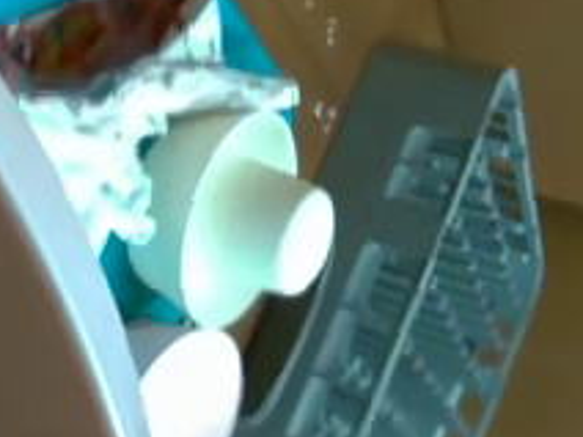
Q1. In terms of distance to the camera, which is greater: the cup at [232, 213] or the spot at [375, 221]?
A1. The spot at [375, 221] is further away.

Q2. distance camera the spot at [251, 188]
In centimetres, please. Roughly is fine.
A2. I'd estimate 46 centimetres.

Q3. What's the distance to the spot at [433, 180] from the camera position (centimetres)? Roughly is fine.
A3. Roughly 68 centimetres from the viewpoint.

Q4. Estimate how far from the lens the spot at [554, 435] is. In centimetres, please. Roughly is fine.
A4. That's 121 centimetres.

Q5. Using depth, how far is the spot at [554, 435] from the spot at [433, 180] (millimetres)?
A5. Best guess: 664 millimetres.

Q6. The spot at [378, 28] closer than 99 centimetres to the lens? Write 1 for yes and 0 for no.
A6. 1

